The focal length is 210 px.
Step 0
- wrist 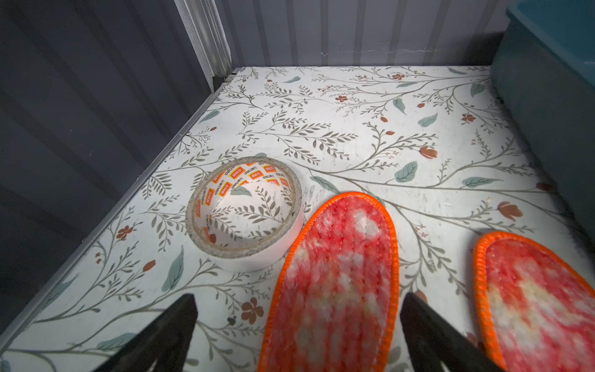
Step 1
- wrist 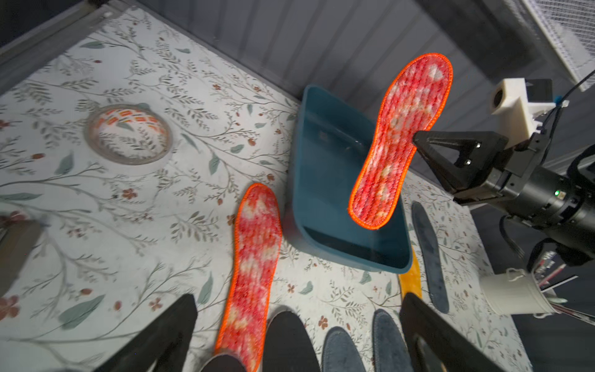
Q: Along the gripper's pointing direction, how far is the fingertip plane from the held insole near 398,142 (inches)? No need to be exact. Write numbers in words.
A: eight inches
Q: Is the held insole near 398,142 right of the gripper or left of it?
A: right
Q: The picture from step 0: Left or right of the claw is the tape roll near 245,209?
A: left
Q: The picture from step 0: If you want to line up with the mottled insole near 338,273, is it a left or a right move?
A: right
